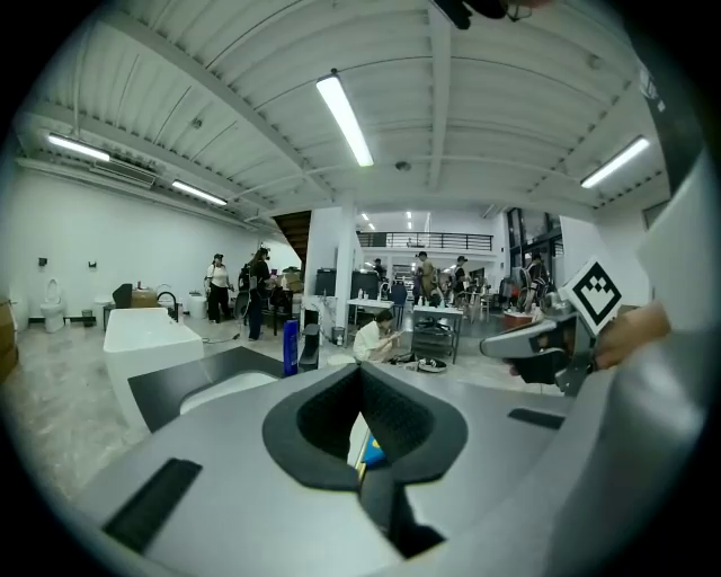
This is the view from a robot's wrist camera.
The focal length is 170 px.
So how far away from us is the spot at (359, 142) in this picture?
Roughly 5 feet.
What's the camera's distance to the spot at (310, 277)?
Roughly 12 feet from the viewpoint.
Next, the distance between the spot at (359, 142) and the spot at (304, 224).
Roughly 10 feet.
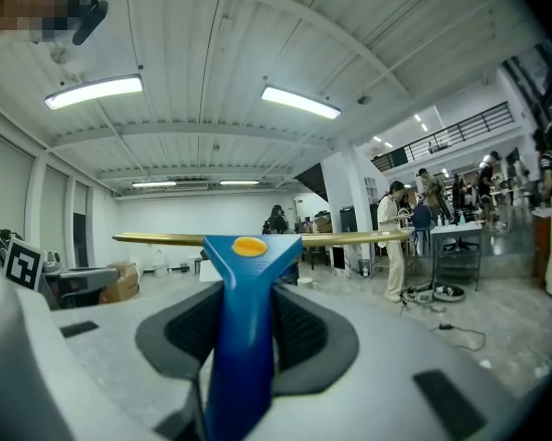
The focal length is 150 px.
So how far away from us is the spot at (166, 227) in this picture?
Roughly 14 feet.
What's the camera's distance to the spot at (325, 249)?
Roughly 13 feet from the viewpoint.
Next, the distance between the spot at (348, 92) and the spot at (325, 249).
Roughly 11 feet.
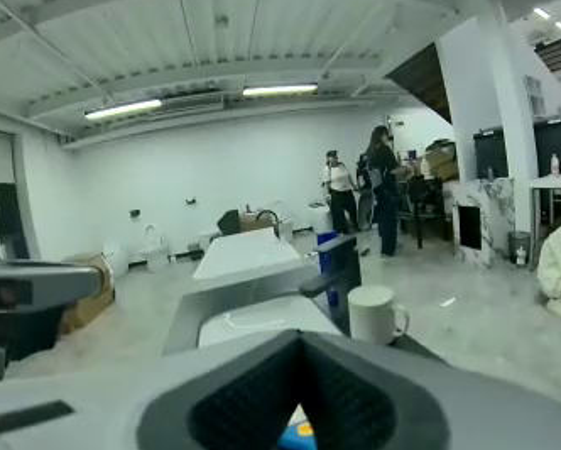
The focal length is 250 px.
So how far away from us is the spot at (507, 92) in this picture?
Roughly 6 feet.
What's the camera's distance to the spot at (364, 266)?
Roughly 9 feet from the viewpoint.
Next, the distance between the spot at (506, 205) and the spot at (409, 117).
Roughly 14 feet.
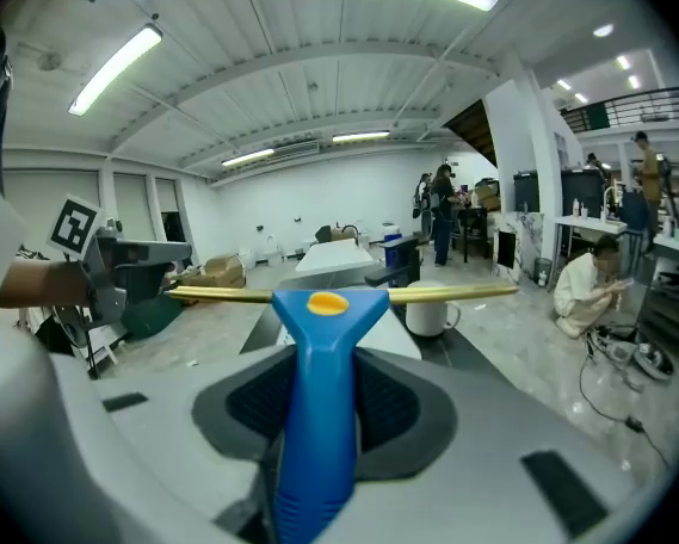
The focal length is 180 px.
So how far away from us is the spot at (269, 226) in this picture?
Roughly 16 feet.
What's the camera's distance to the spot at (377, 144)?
Roughly 13 feet from the viewpoint.
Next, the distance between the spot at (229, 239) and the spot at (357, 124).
Roughly 15 feet.
